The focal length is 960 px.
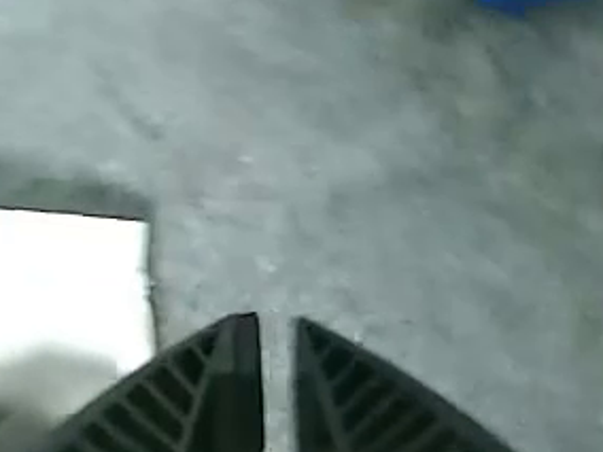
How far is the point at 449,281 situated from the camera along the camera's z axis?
0.818 feet

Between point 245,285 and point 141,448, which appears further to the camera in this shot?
point 245,285

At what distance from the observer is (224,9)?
257mm

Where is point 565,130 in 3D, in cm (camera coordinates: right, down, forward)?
(6.8, -2.5, 24.5)

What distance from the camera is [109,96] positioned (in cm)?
26.1

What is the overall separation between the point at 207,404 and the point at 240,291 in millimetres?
141

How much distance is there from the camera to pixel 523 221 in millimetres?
247

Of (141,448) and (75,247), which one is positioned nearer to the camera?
(141,448)

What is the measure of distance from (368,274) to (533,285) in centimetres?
4.3

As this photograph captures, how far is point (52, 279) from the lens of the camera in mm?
245

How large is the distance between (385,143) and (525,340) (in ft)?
0.205

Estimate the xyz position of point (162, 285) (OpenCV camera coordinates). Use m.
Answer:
(-0.037, 0.016, 0.259)

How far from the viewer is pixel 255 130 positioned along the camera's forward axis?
0.838ft

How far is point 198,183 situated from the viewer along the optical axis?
25.8cm

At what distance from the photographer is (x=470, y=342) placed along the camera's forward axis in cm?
24.9

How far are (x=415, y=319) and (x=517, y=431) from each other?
38 mm

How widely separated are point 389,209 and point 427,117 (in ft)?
0.085

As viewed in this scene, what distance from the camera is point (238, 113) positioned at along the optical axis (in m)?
0.256

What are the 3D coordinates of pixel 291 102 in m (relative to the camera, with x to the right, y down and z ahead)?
(-0.003, -0.033, 0.254)

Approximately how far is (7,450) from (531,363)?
12.8 cm

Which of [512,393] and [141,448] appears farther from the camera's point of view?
[512,393]
